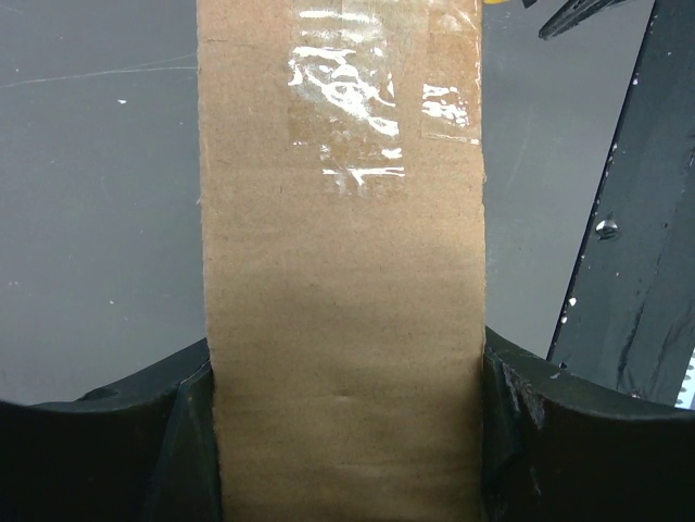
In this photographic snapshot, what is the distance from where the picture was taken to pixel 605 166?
34.8 centimetres

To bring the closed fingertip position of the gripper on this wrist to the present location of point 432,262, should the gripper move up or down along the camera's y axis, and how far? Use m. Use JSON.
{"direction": "up", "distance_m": 0.019}

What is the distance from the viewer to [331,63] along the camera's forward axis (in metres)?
0.08

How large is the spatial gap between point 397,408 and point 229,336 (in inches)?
1.51

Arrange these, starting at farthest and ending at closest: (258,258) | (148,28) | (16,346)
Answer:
1. (16,346)
2. (148,28)
3. (258,258)

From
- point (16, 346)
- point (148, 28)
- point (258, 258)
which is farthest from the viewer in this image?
point (16, 346)

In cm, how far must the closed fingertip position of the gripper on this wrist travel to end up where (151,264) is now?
27.5

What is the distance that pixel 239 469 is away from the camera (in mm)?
91

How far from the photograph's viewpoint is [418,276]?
0.290ft

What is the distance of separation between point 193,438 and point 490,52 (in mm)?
360

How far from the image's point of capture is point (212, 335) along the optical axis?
0.286ft

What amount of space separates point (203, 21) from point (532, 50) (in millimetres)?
336

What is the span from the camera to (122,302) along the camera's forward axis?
0.36 metres

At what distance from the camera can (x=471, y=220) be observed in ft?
0.29

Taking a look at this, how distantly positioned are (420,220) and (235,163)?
0.04 meters

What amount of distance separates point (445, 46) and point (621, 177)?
1.092 ft

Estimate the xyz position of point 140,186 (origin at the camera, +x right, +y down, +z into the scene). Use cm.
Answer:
(-17.9, -6.3, 35.6)

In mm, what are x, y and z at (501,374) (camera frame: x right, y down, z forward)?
(32, 24, 91)

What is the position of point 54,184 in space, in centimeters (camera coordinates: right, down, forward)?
(-25.4, -6.6, 35.7)

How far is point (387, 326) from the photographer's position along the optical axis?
0.290 feet

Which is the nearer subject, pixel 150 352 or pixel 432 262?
pixel 432 262

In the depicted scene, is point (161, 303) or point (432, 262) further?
point (161, 303)

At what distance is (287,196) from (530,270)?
0.32m

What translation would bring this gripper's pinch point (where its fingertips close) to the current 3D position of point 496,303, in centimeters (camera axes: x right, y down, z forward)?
(12.1, 1.7, 21.1)

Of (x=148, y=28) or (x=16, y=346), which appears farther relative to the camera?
(x=16, y=346)

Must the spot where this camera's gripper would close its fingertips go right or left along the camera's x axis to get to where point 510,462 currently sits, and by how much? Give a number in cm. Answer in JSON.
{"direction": "right", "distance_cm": 3.1}

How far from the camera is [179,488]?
76 millimetres
